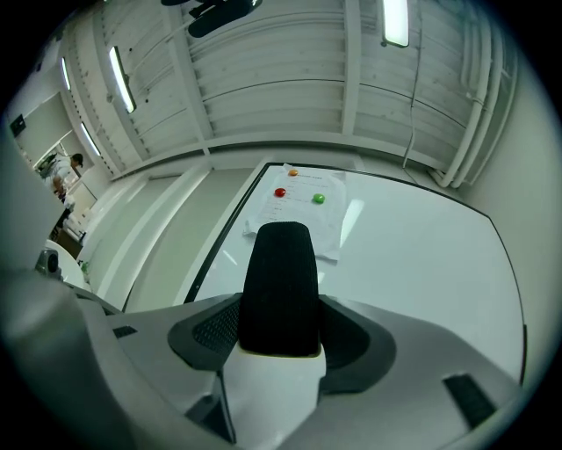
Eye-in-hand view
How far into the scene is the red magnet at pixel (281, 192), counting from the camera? Estimated at 34.4 cm.
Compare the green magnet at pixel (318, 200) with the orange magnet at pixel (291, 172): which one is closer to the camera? Going with the green magnet.
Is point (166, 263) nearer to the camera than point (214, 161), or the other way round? Should be point (166, 263).
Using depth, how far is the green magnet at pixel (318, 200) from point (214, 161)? I'd say 176.9 cm.
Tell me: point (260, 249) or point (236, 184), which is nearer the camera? Going with point (260, 249).
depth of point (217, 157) Roughly 151.2 cm from the viewpoint.
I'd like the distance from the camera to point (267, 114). Its depth is about 126.1 cm.
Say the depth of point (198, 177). Point (198, 177) sits about 145.9 cm away.
